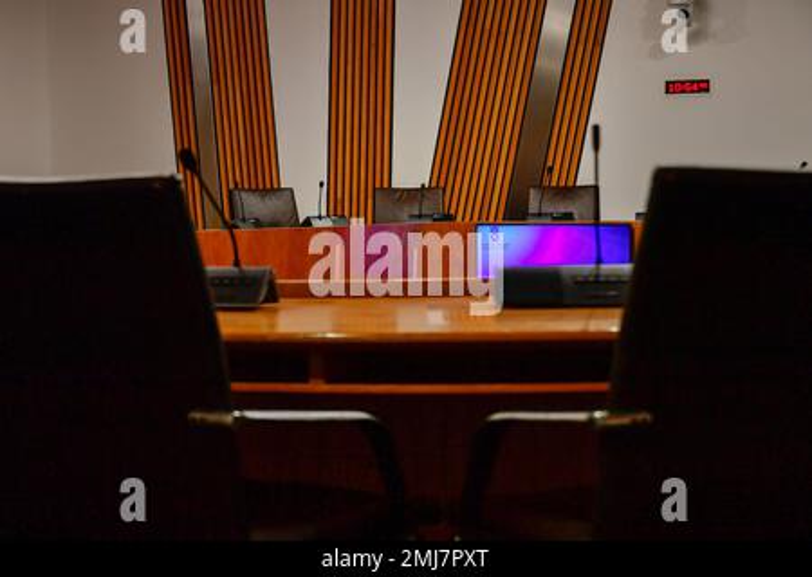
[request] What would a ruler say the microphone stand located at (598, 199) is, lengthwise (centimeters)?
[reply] 40.6
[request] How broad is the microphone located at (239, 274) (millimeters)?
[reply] 175
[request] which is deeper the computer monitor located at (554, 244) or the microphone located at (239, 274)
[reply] computer monitor
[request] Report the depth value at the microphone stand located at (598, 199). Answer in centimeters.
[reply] 257.7
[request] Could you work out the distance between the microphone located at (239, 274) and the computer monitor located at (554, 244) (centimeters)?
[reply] 111.2
